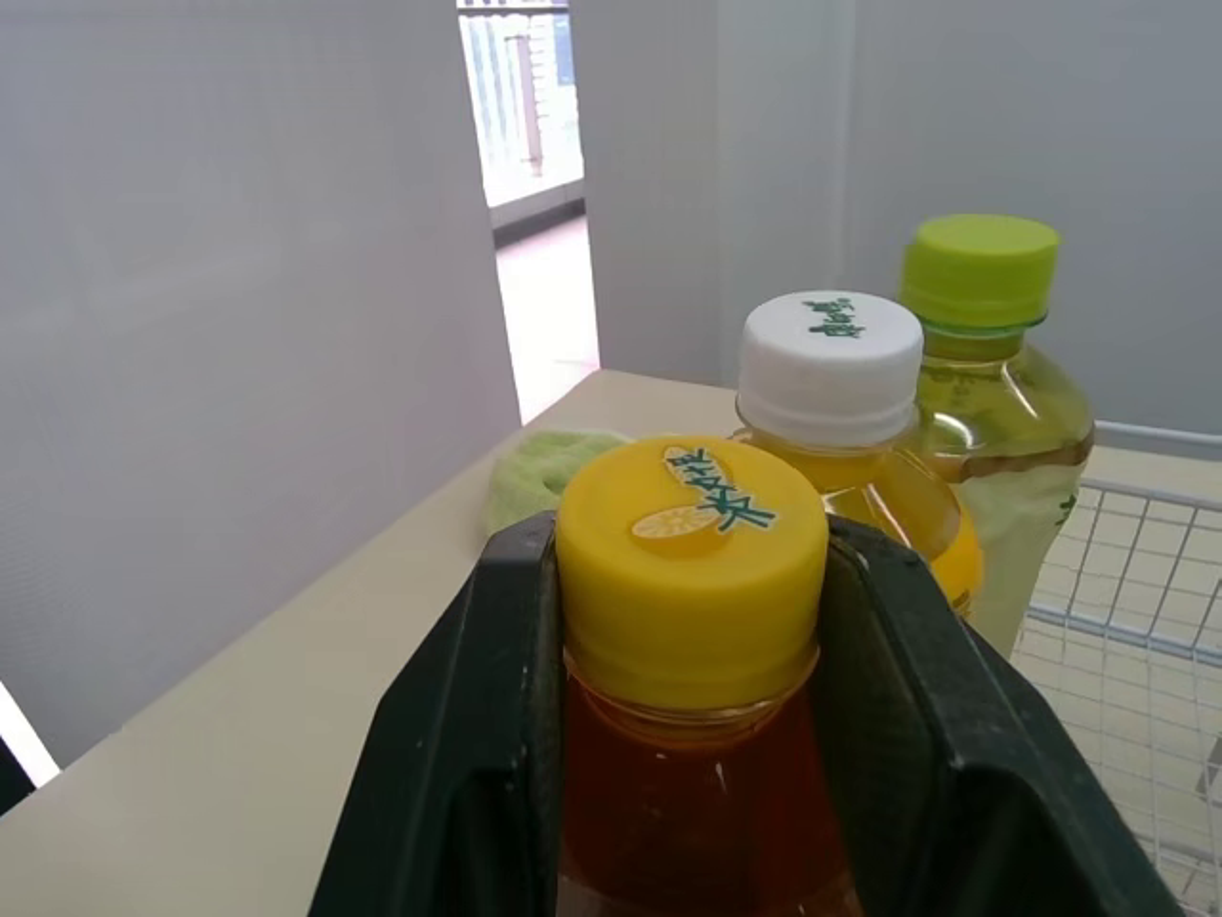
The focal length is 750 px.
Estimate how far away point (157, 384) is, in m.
0.61
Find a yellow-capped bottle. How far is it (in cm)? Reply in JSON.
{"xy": [829, 362], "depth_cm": 10.4}
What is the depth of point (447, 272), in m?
0.90
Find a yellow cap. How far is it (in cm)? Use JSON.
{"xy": [690, 535], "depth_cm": 7.9}
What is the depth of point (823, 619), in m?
0.08
